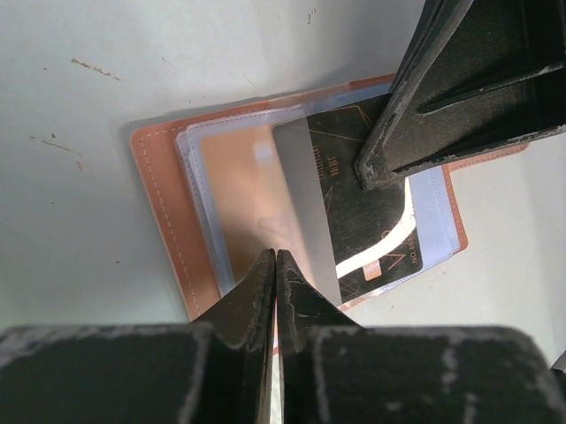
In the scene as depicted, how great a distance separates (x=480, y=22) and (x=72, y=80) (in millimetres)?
145

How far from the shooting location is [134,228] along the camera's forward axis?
5.29 inches

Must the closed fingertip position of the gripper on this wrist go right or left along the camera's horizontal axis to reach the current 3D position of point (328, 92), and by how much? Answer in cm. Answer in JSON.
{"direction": "right", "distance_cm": 2.4}

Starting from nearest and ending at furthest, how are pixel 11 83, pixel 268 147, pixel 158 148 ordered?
pixel 11 83 → pixel 158 148 → pixel 268 147

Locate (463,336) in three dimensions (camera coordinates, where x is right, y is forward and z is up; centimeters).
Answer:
(1.6, 3.3, -1.1)

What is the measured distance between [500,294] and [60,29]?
287mm

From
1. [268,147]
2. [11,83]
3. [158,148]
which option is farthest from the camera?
[268,147]

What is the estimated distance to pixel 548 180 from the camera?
0.292m

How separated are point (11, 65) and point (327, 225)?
127 millimetres

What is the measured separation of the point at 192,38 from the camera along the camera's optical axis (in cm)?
14.3

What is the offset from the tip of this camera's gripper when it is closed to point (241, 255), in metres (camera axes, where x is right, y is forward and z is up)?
(-0.014, 0.007, 0.000)

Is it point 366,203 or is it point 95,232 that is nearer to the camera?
point 95,232

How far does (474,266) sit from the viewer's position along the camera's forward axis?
0.801 feet

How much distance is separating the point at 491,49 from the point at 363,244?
9.5 centimetres

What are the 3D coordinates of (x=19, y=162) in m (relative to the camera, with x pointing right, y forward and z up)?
(-0.082, 0.116, 0.015)

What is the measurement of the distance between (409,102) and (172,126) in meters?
0.092

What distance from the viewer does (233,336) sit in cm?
7.1

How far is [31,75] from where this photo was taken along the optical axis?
0.383 ft

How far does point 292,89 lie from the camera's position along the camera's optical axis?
6.56 inches

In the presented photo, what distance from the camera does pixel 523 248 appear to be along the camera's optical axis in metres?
0.275

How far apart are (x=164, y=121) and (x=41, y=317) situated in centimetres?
7.8

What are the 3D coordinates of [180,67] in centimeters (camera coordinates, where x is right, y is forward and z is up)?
(-3.8, 14.1, 5.4)

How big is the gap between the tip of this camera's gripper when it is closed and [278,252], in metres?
0.004

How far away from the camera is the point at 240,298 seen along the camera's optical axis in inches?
3.75

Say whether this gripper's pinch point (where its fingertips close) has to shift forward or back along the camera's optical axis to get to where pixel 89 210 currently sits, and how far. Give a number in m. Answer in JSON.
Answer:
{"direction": "back", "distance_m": 0.023}

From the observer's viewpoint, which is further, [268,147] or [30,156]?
[268,147]

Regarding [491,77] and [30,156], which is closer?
[30,156]
